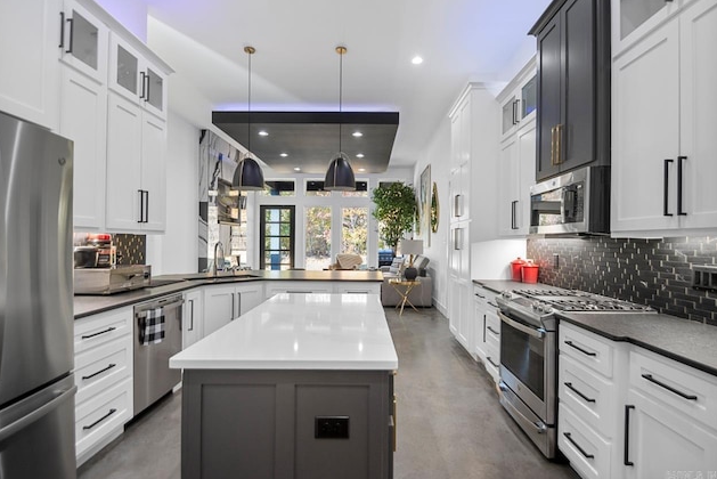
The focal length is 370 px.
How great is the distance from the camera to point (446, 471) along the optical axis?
6.96 feet

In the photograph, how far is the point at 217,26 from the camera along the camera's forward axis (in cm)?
341

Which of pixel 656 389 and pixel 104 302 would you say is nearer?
pixel 656 389

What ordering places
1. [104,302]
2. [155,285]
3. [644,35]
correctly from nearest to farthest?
[644,35] < [104,302] < [155,285]

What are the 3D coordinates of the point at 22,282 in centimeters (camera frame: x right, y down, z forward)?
(-131, 17, 145)

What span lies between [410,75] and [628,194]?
10.1 feet

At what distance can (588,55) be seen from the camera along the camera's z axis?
7.32 feet

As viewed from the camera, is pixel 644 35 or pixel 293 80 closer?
pixel 644 35

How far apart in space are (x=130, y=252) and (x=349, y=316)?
2.70 metres

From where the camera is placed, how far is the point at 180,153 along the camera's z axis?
5928 millimetres

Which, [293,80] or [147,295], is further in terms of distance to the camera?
[293,80]

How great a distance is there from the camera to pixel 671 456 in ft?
4.69

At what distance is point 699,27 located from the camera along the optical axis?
1559 mm

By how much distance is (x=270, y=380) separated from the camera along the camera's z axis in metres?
1.34

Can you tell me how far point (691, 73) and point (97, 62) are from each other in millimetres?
3239

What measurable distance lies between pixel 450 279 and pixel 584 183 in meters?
2.80

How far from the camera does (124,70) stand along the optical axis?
2.71 m

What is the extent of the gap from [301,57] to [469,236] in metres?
2.60

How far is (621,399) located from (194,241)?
20.1 feet

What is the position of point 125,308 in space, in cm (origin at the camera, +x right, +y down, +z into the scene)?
(-153, 45, 245)

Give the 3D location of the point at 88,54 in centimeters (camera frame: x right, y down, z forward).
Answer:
(-169, -116, 233)

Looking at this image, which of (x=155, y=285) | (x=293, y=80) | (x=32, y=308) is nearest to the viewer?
(x=32, y=308)

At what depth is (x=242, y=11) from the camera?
125 inches
